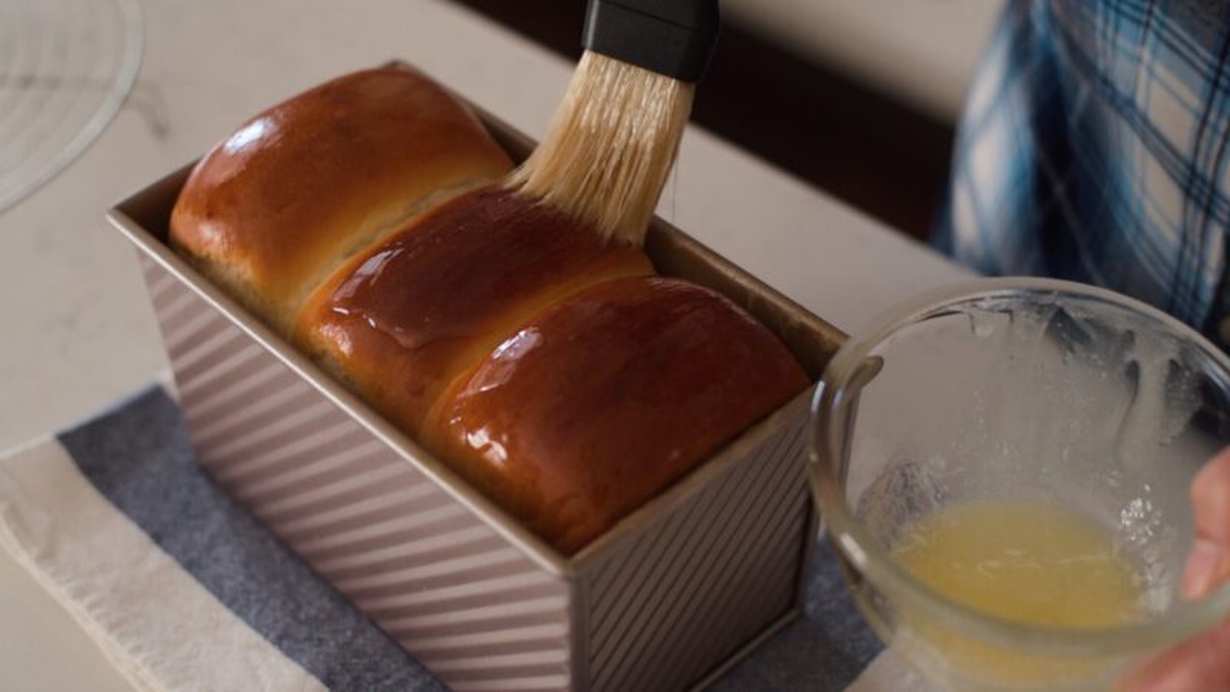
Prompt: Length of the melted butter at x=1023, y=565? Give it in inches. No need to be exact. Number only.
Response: 3

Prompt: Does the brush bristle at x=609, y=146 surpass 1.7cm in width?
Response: Yes

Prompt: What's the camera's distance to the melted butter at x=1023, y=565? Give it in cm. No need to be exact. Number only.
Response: 57

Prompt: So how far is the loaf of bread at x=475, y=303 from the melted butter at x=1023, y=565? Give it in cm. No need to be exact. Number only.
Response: 17

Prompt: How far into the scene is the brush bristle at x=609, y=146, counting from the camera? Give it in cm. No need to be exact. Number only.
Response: 62

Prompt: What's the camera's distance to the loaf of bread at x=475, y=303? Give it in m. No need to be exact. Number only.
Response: 0.60

